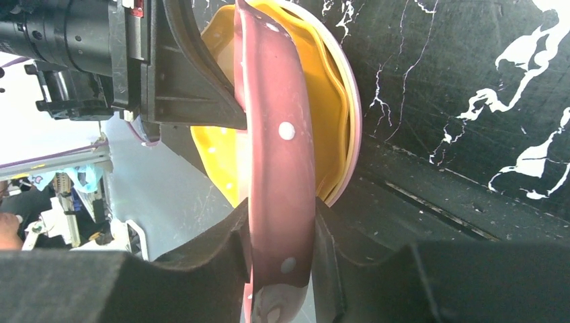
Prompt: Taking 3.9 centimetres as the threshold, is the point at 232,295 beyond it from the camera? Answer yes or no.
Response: yes

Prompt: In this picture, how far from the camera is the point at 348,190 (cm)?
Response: 26 centimetres

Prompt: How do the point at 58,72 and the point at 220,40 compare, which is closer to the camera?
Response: the point at 220,40

